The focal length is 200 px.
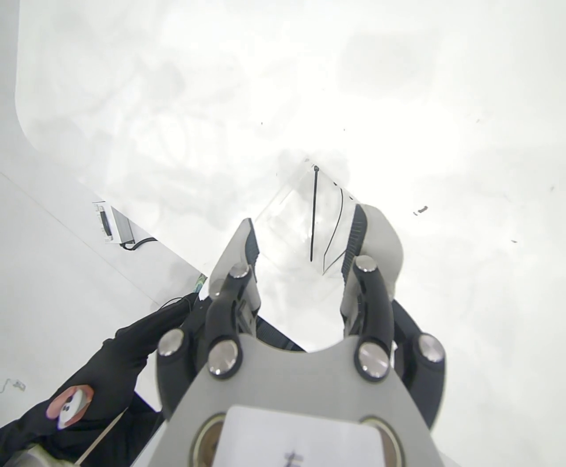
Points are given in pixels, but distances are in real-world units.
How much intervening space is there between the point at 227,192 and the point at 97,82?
7.63 inches

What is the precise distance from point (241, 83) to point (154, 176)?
0.148 metres

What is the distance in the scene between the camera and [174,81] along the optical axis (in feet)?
0.661

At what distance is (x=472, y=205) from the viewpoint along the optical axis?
16.6cm

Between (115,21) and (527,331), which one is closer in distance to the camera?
(527,331)

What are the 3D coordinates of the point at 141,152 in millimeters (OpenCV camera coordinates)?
(-184, -77, 229)

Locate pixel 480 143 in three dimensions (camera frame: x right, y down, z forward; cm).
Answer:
(14.2, -5.9, 15.5)

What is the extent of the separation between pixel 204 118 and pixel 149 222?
15.0cm

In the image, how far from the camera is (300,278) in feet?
0.721

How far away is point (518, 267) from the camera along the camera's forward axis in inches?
6.65

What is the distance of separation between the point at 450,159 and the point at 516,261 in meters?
0.104

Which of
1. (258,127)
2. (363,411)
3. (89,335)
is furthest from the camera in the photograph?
(89,335)

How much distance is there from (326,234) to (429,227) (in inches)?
3.70

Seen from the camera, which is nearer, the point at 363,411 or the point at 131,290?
the point at 363,411

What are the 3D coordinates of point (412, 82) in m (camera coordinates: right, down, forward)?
(0.089, -0.108, 0.156)

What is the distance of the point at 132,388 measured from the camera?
0.667 meters

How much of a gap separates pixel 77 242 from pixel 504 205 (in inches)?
77.96

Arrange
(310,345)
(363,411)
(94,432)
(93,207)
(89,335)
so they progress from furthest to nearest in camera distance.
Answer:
(89,335) → (93,207) → (94,432) → (310,345) → (363,411)

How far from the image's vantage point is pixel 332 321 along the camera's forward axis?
0.731 ft

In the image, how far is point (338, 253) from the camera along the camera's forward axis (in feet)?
0.666

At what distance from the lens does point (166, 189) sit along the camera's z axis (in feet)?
0.764

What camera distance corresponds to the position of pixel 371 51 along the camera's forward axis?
158 millimetres
